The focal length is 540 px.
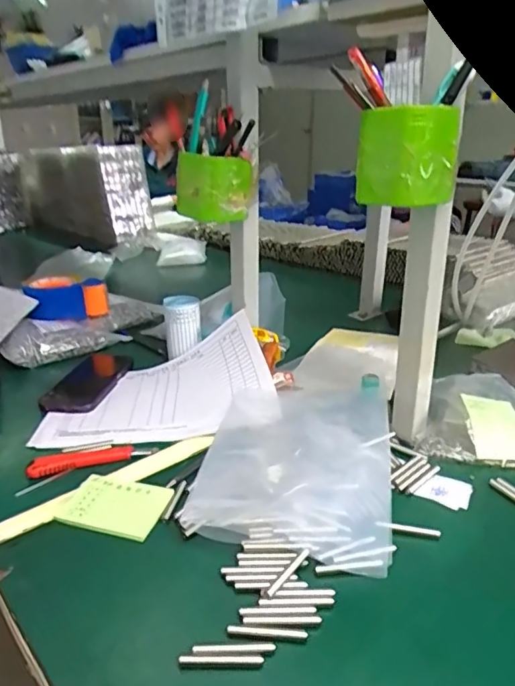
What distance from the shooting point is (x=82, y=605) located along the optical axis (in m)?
0.430

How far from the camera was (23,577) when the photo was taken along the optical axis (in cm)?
45.9

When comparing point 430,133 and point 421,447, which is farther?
point 421,447

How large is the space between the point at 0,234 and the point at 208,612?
2.180 metres

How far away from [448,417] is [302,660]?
0.342m

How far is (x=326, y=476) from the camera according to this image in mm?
547

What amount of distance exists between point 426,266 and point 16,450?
1.939 ft

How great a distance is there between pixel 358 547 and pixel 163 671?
189 millimetres

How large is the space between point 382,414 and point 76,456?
0.356m

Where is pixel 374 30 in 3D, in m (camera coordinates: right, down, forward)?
(0.145, -0.387, 0.664)

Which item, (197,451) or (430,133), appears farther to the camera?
(197,451)

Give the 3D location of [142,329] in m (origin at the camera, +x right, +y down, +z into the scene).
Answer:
(-0.220, -0.025, 1.023)

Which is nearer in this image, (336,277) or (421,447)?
(421,447)

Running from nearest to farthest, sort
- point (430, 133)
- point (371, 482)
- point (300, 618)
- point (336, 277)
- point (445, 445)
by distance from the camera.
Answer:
1. point (300, 618)
2. point (430, 133)
3. point (371, 482)
4. point (445, 445)
5. point (336, 277)

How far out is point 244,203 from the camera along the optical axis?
0.724 metres

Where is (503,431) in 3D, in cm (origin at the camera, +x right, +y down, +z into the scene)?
(28.3, 10.1, 61.7)

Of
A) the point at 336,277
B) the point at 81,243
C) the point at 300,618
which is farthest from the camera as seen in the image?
the point at 81,243

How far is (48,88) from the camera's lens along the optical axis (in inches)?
50.15

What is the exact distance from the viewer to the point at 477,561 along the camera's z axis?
459 millimetres

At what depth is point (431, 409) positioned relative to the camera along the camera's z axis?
65.1cm

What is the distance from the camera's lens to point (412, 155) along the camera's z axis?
46.3 cm

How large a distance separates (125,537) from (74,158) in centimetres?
152.9

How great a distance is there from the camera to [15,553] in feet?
1.584
